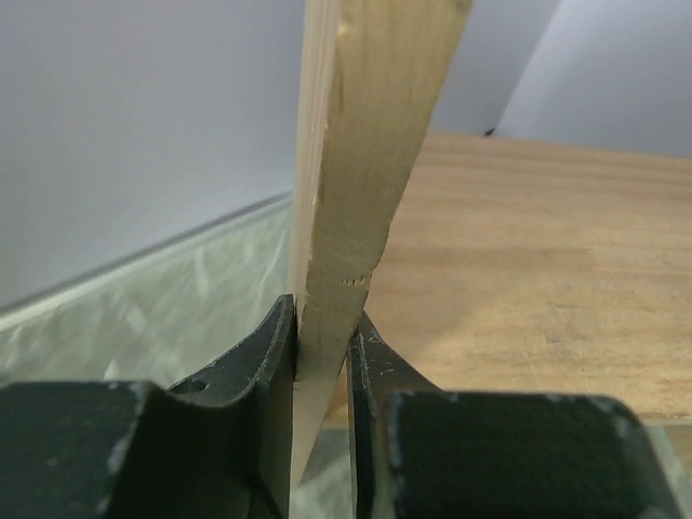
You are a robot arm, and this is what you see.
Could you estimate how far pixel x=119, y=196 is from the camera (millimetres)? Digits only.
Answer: 402
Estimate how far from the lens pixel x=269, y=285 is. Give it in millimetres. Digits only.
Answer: 455
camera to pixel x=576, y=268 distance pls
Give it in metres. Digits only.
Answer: 0.244
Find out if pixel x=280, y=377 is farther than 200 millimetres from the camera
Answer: no
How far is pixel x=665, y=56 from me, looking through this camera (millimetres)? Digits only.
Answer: 484
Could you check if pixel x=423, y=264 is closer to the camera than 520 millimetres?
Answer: yes
